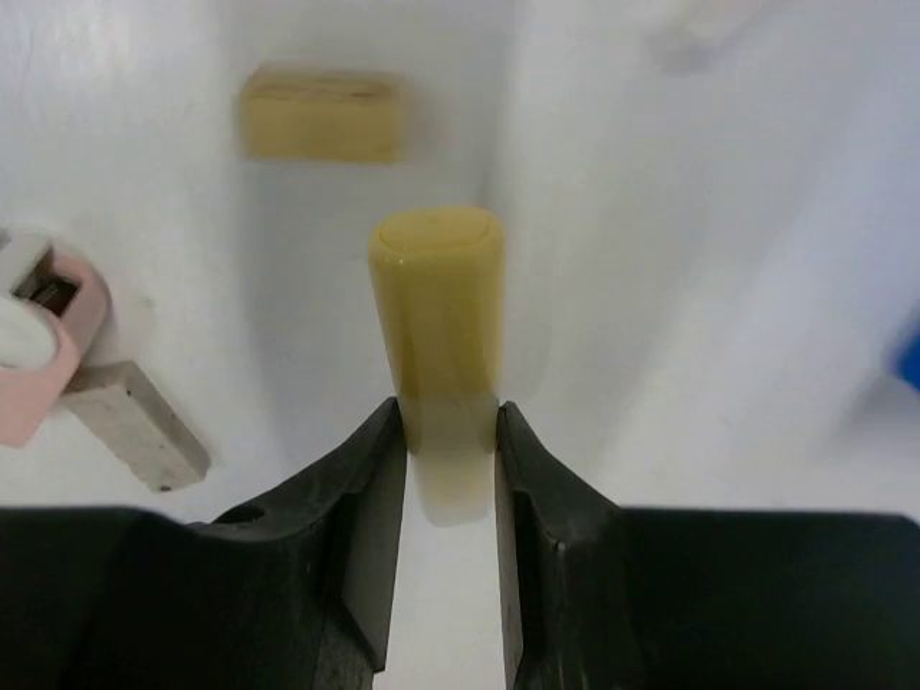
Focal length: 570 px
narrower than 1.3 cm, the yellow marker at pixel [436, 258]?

No.

